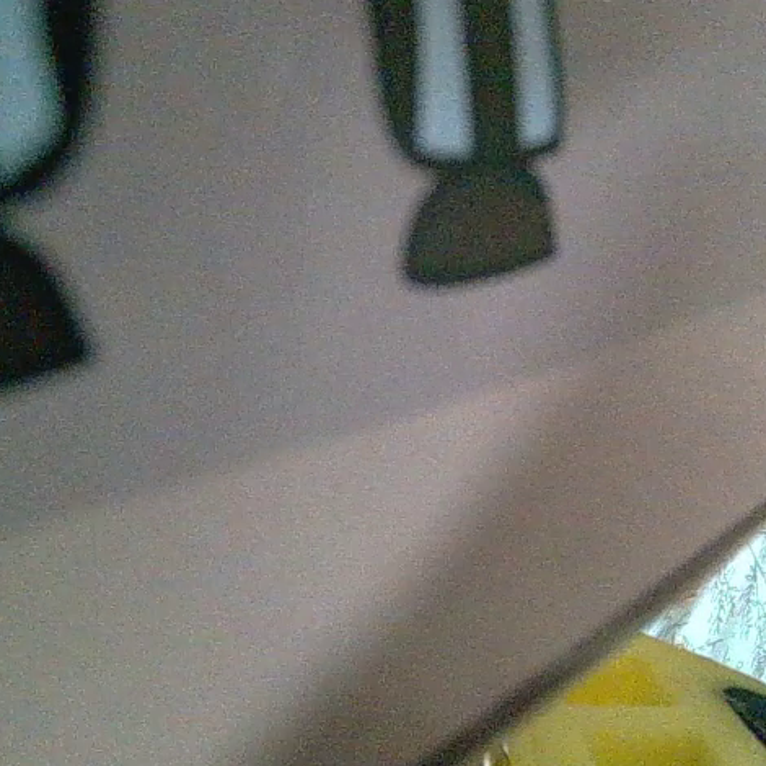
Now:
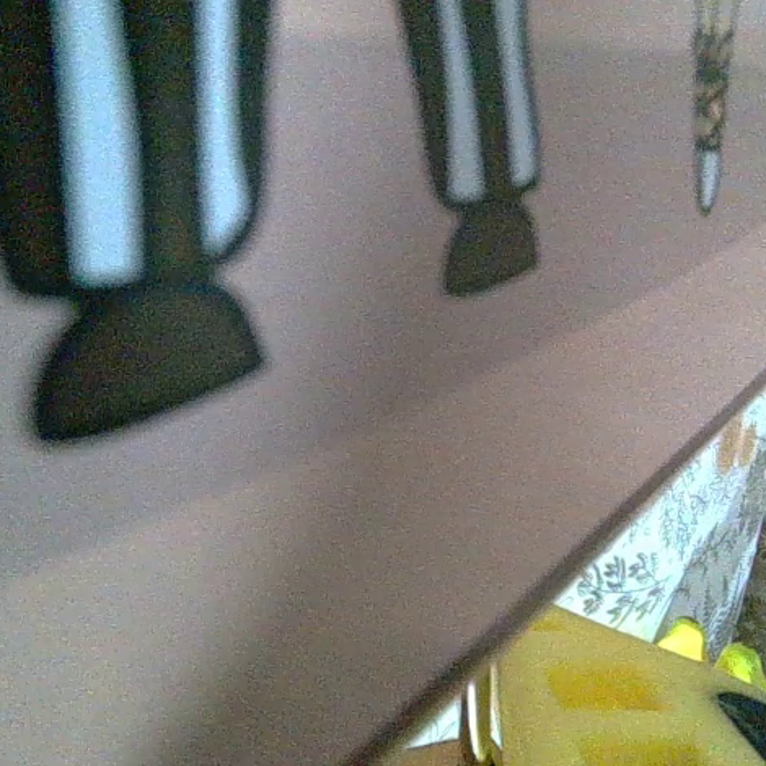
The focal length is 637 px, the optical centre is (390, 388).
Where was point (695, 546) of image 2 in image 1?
out of view
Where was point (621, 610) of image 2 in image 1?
hidden
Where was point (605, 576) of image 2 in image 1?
hidden
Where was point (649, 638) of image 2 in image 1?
out of view
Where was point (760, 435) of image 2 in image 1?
out of view
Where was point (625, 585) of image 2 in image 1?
hidden
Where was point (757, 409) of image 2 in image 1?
out of view
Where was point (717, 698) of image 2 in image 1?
on the gripper
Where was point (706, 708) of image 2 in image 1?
on the gripper
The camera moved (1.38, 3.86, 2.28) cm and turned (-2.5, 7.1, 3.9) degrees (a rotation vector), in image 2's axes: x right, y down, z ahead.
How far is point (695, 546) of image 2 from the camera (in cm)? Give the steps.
Same point in image 1: out of view, so can't triangulate
Estimated depth ≈ 34.8 cm
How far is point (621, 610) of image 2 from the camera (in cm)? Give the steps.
Same point in image 1: hidden, so can't triangulate
Estimated depth ≈ 28.5 cm
